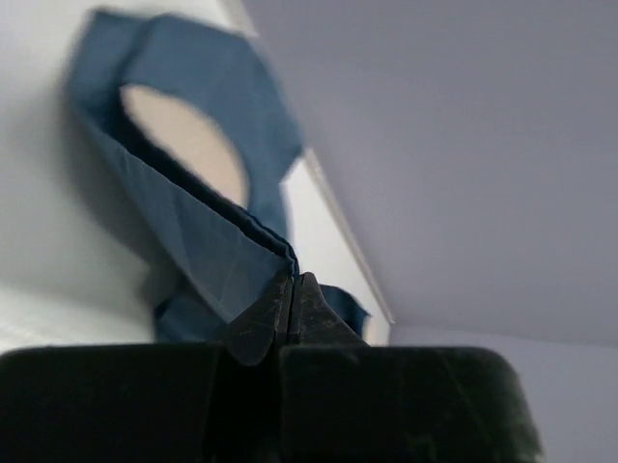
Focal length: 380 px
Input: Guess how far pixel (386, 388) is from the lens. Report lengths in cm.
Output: It's about 3.1 cm away.
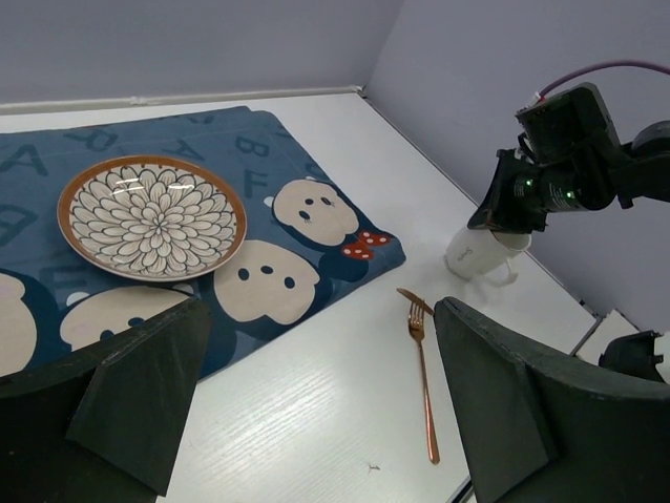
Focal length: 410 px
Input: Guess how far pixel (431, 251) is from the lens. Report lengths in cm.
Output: It's about 67.4 cm away.
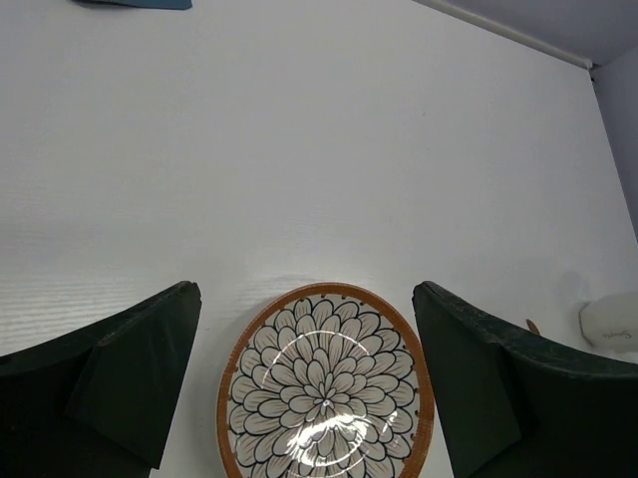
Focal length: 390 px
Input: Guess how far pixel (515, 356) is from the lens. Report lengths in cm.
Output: It's about 7.6 cm away.
